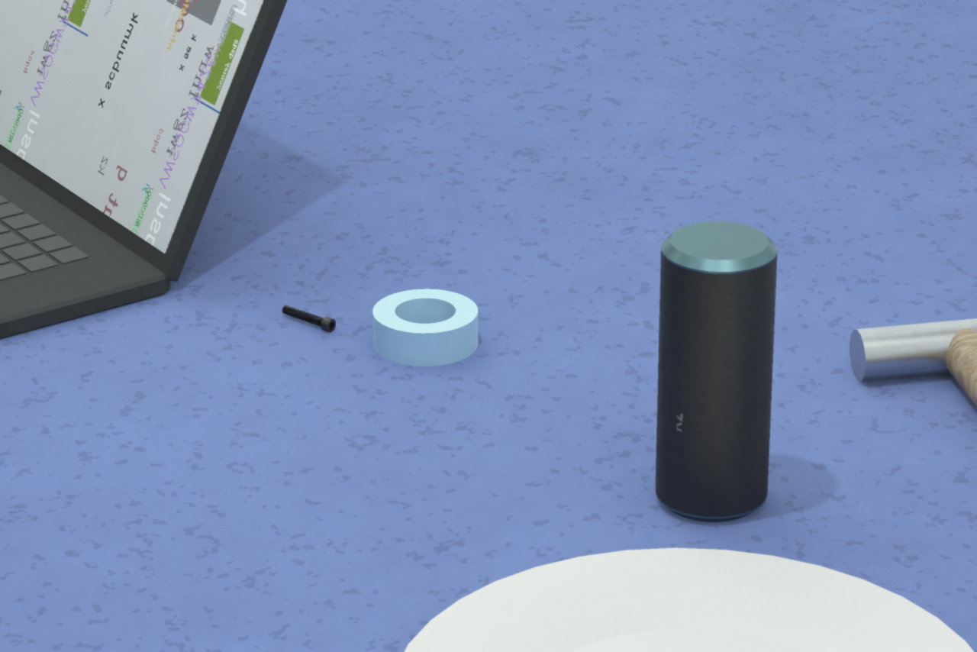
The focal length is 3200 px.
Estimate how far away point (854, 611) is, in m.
1.400
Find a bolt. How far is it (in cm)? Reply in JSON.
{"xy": [311, 318], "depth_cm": 169.3}
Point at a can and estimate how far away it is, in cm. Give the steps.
Pixel: (715, 370)
Edges: (708, 521), (720, 220)
Apparent size = sqrt((720 - 708)^2 + (521 - 220)^2) = 301 px
True size: about 14.1 cm
Depth = focal length * true size / apparent size = 3200 * 14.1 / 301 = 149.9 cm
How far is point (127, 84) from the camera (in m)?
1.790
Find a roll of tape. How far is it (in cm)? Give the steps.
Pixel: (425, 327)
Edges: (373, 327), (477, 327)
Apparent size = 477 - 373 = 104 px
True size: about 5.4 cm
Depth = focal length * true size / apparent size = 3200 * 5.4 / 104 = 166.2 cm
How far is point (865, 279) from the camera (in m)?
1.749
